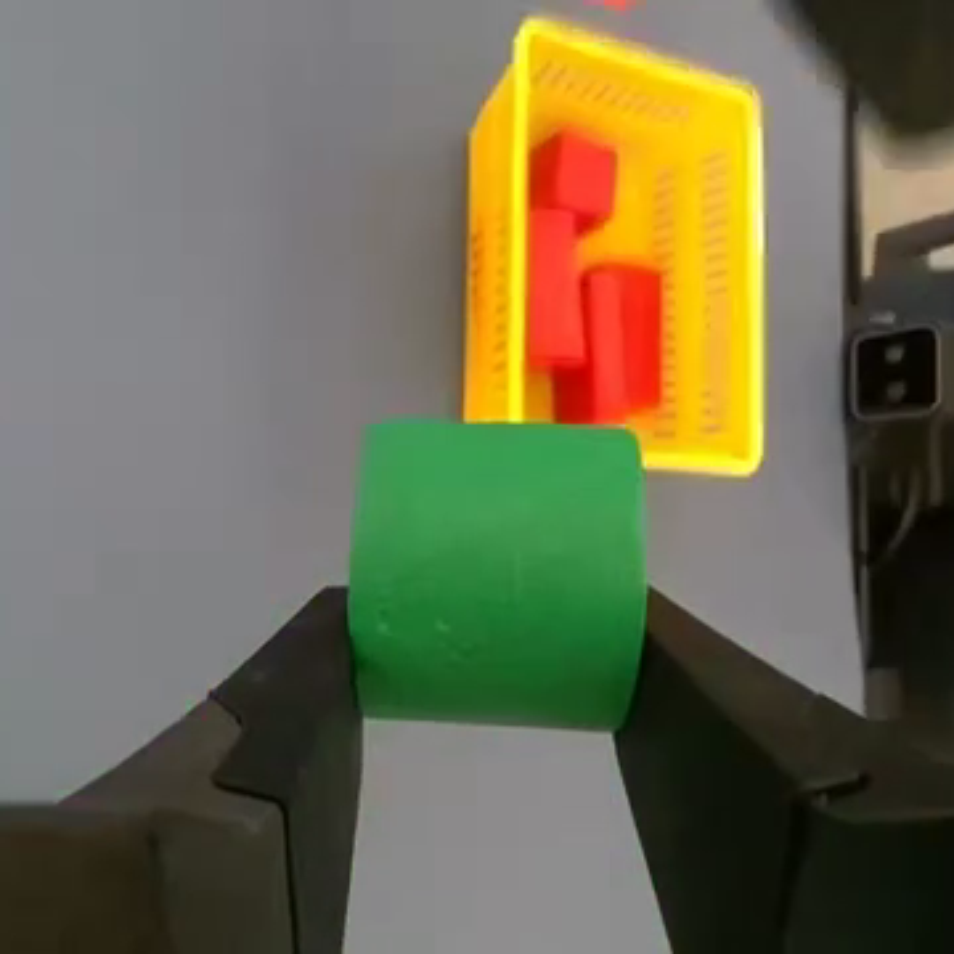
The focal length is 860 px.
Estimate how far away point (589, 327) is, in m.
0.341
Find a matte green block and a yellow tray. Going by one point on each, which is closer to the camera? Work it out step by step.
Matte green block: pixel (502, 504), depth ≈ 9.6 cm
Yellow tray: pixel (589, 83), depth ≈ 32.1 cm
Comparison: 9.6 < 32.1
Closer to the camera: matte green block
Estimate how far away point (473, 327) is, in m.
0.340
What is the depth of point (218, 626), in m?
0.302
